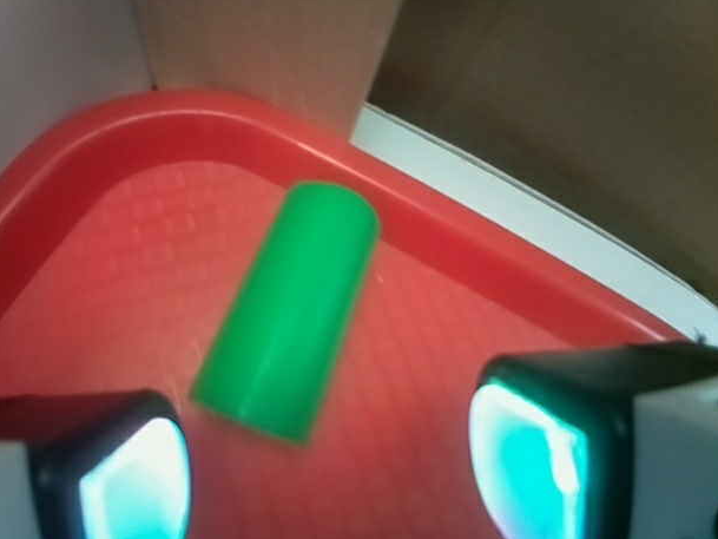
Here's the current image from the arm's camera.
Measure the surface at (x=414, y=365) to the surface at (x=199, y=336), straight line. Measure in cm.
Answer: My estimate is 7.5 centimeters.
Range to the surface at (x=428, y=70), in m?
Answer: Looks like 0.159 meters.
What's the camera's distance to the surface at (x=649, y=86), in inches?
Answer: 5.2 inches, roughly.
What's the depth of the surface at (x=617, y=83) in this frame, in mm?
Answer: It's 136 millimeters away.
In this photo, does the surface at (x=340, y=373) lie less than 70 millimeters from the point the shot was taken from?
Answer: nope
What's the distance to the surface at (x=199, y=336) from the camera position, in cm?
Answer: It's 12.3 centimeters away.
